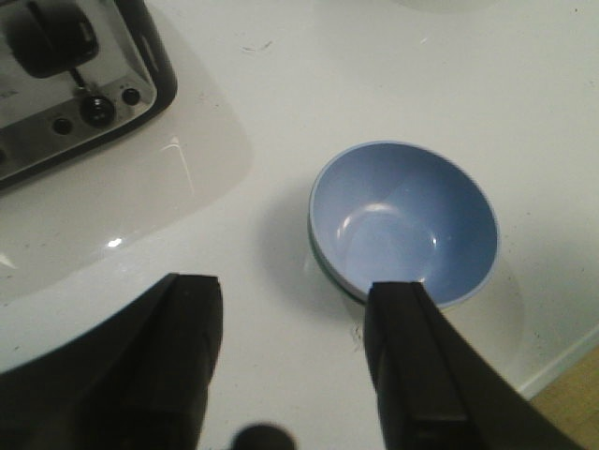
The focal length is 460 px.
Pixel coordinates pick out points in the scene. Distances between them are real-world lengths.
The Euclidean distance from the spot at [359, 189] to the spot at [69, 211] measures 246 mm.
The spot at [232, 261] has a depth from the camera of 376 mm.
The spot at [189, 53] appears at a camera distance of 476 mm.
A string stretched from the spot at [247, 383] to the spot at [189, 53] would measure 327 mm.
Comparing the spot at [235, 82] and the spot at [359, 189], the more distant object is the spot at [235, 82].
The direct distance between the spot at [232, 261] and the spot at [405, 249] works out to 140 mm.
The spot at [405, 249] appears at a camera distance of 365 mm.
